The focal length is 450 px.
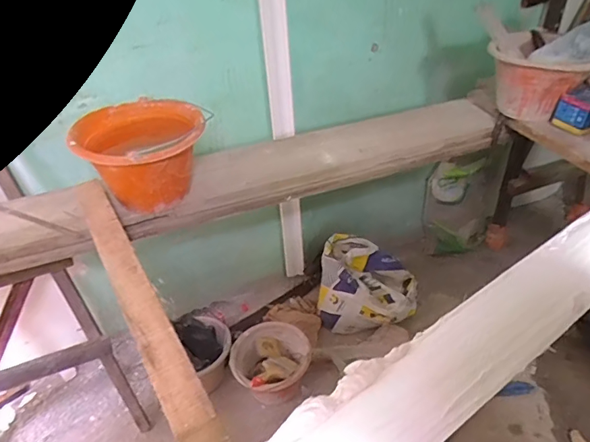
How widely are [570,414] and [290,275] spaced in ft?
3.356

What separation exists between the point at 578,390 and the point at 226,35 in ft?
5.033

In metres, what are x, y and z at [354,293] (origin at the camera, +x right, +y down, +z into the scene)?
(0.208, 0.254, 1.592)

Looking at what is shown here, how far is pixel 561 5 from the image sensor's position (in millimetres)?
1663

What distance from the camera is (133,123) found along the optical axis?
3.200 ft

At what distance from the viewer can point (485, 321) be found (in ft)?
1.212

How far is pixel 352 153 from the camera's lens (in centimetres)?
111.2

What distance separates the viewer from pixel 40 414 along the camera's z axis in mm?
1463

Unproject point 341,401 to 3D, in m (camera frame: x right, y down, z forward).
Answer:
(0.033, 0.129, 0.323)

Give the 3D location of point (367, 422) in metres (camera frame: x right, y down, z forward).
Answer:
(0.048, 0.134, 0.303)

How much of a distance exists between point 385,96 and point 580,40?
2.239ft

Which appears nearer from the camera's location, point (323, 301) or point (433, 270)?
point (323, 301)

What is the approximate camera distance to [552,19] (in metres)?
1.715

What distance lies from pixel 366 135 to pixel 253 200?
36.9 centimetres

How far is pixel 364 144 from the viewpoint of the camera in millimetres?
1155

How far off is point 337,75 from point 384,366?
1.396 meters

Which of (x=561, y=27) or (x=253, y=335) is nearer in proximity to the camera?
(x=253, y=335)

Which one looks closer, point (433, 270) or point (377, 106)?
point (377, 106)

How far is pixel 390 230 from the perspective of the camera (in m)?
1.982

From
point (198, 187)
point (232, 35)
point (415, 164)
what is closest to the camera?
point (198, 187)

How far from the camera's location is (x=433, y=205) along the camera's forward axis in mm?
1894

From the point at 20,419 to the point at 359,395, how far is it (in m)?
1.545

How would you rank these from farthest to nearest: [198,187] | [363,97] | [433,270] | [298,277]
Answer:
1. [433,270]
2. [298,277]
3. [363,97]
4. [198,187]
